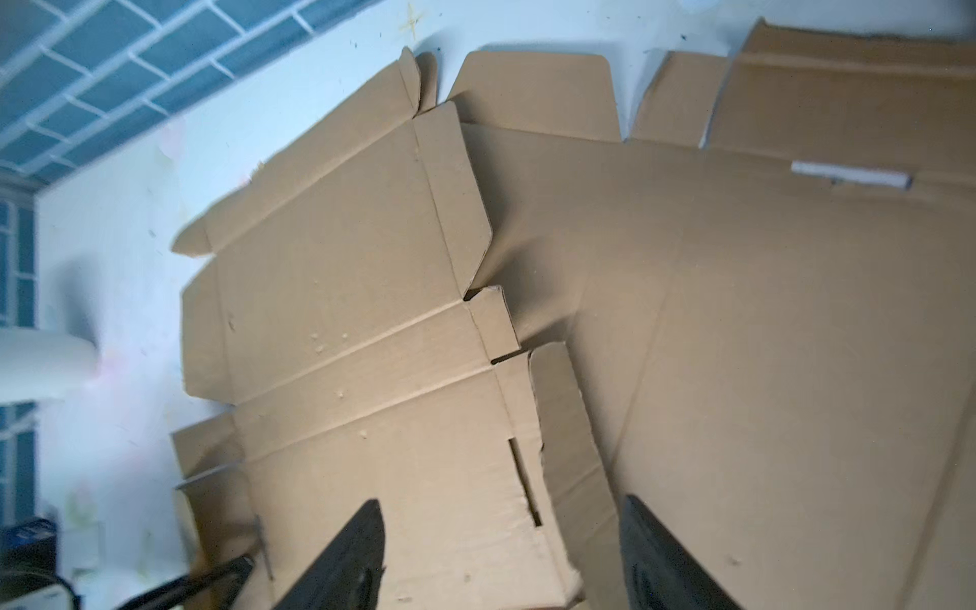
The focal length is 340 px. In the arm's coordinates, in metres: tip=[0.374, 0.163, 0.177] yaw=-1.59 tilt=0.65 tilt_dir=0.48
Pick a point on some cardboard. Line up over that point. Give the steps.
Cardboard: pixel (377, 375)
Spot straight below the gripper: (569, 419)
Gap right in the image: about -0.166 m
Gap up in the image: about 0.024 m
Image right, in the arm's axes = (cos(yaw), sin(yaw)) = (cos(-1.59), sin(-1.59)) = (-0.019, -1.000)
Image up, in the arm's axes = (-sin(yaw), cos(yaw)) = (1.000, -0.019)
Move = gap right * image right + gap up * image up = -0.166 * (-0.019, -1.000) + 0.024 * (1.000, -0.019) = (0.027, 0.166) m
Target = tip + move = (0.374, 0.163) + (0.027, 0.166) = (0.401, 0.329) m
Distance to move = sqrt(0.027^2 + 0.166^2) = 0.168 m
Lined up to begin with (within 0.02 m)? 0.168 >= 0.02, so no
